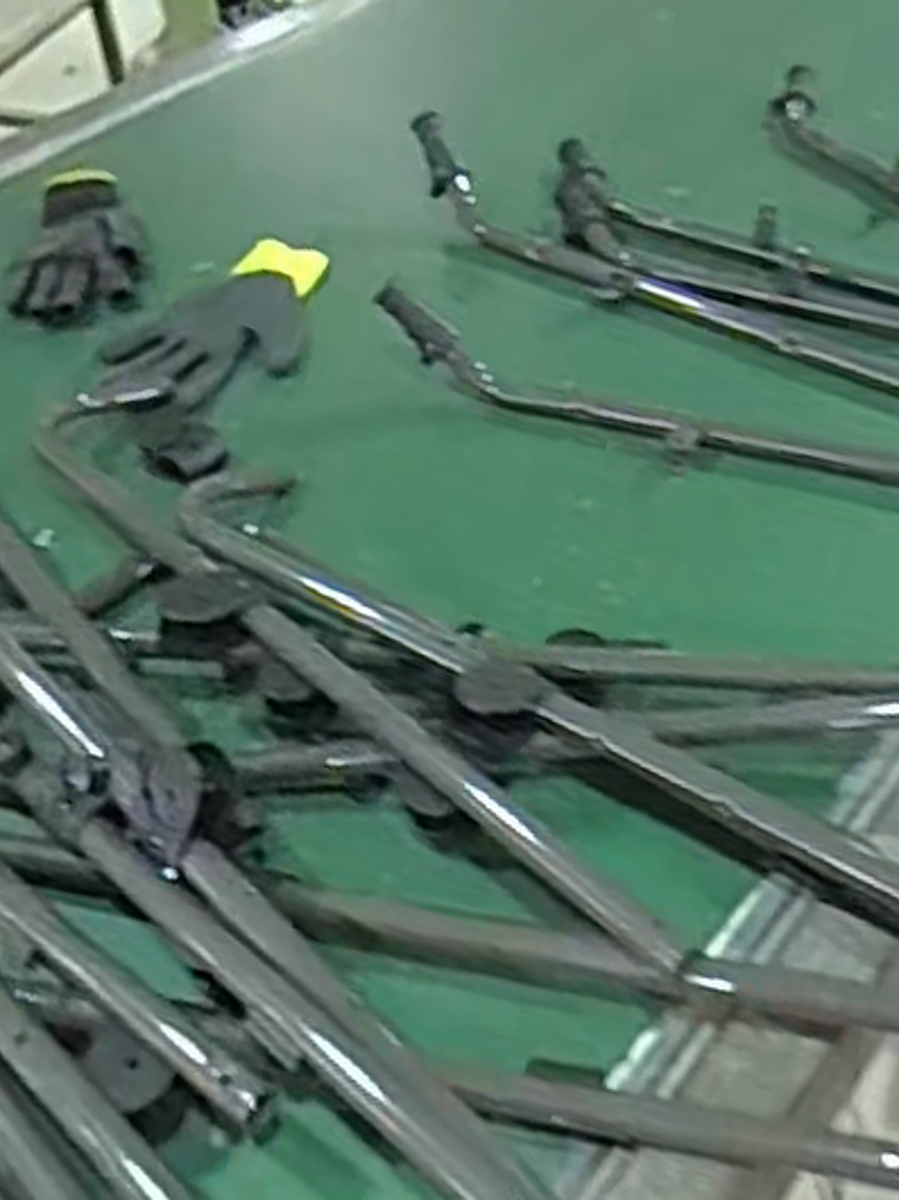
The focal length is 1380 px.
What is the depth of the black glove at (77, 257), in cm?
117.4
